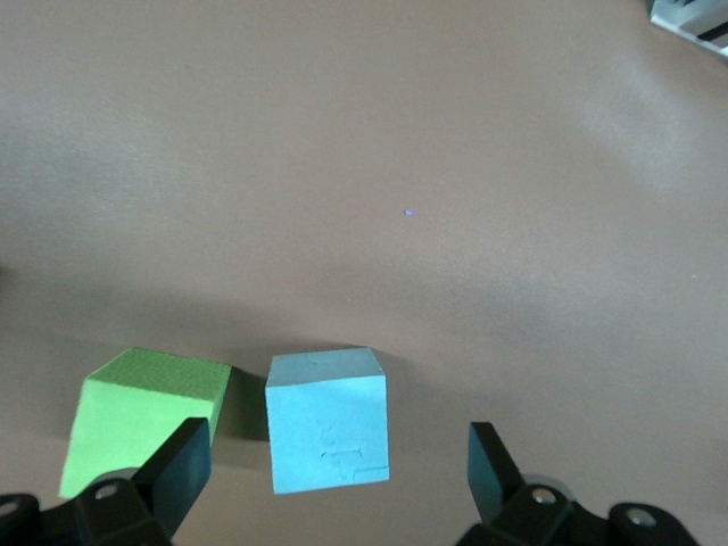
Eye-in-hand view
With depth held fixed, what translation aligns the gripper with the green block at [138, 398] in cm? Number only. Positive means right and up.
-9.9, 0.0
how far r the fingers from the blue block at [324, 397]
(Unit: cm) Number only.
6.1
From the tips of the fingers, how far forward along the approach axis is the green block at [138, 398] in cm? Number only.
4.5
